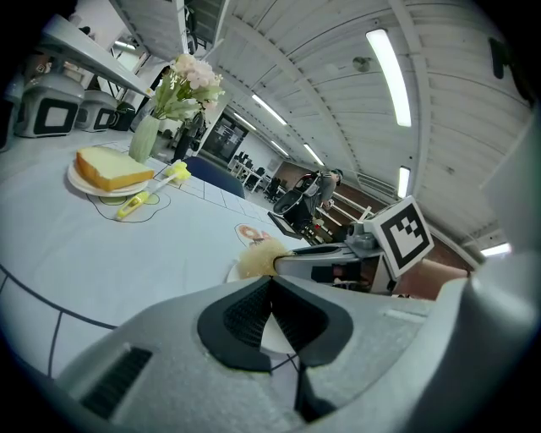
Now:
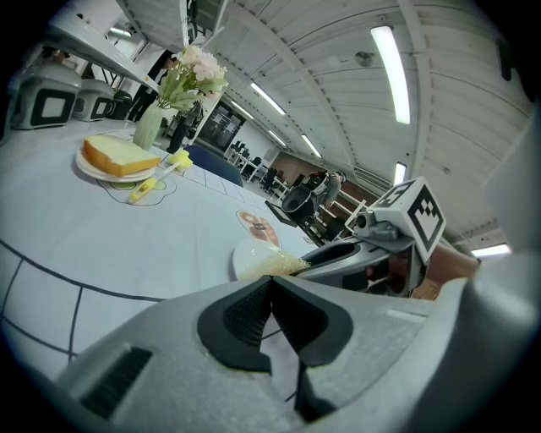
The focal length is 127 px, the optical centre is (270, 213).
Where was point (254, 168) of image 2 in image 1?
[258, 178]
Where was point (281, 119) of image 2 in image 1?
[283, 129]
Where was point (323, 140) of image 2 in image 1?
[325, 148]
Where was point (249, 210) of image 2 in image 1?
[250, 223]
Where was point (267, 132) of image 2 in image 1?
[270, 142]
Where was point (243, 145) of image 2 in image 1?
[247, 156]
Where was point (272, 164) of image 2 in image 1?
[276, 174]
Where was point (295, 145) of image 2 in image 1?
[298, 155]
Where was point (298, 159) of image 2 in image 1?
[302, 168]
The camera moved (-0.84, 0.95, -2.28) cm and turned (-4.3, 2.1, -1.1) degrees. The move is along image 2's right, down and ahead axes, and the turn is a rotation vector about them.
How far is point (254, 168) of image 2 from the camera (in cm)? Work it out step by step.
Same point in image 1: (258, 178)
Lens distortion: small
Without the rotation = (258, 178) rotated by (4.3, -2.1, 1.1) degrees = (254, 167)
Shift in y = 167 - 168 = -1 px, too small to triangulate
Depth: about 443.2 cm
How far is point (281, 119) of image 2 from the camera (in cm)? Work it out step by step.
Same point in image 1: (283, 129)
Lens distortion: too large to triangulate
Depth: about 375.8 cm
